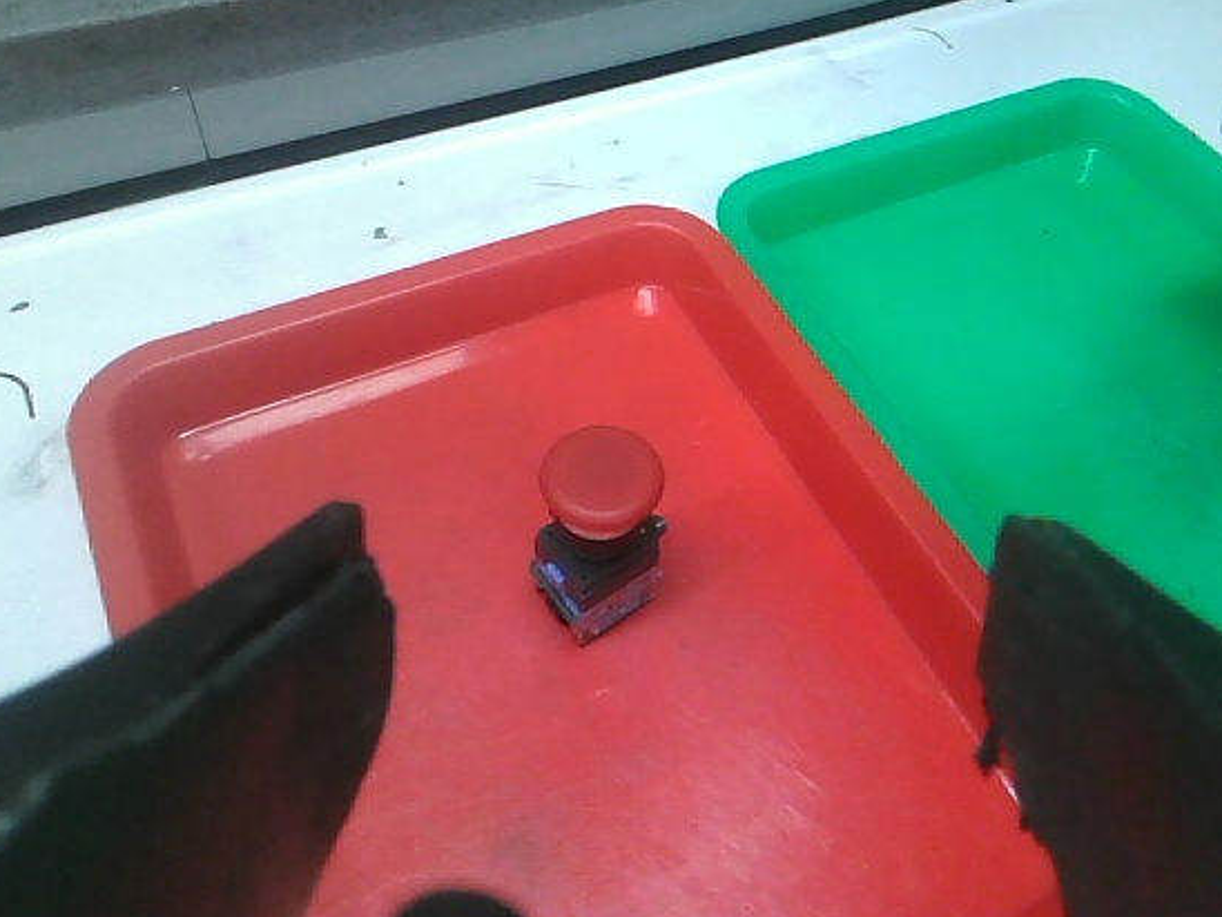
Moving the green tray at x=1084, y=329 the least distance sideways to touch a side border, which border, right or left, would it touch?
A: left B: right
B
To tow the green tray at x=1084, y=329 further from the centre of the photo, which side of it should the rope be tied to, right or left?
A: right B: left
A
